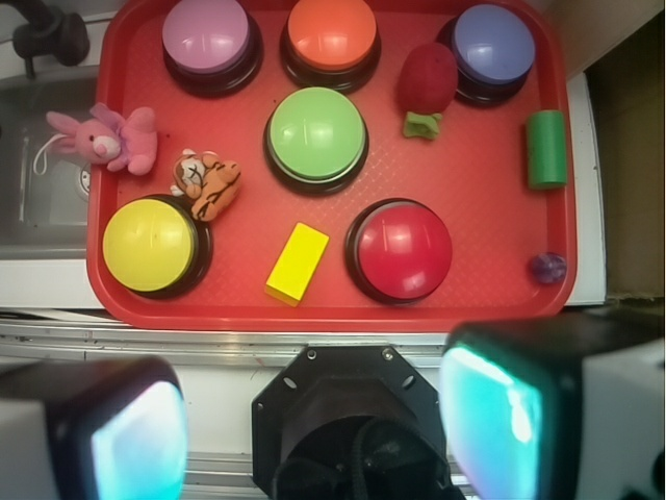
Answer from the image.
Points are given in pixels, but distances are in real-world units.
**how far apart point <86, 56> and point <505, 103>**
16 inches.

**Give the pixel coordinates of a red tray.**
<480, 291>

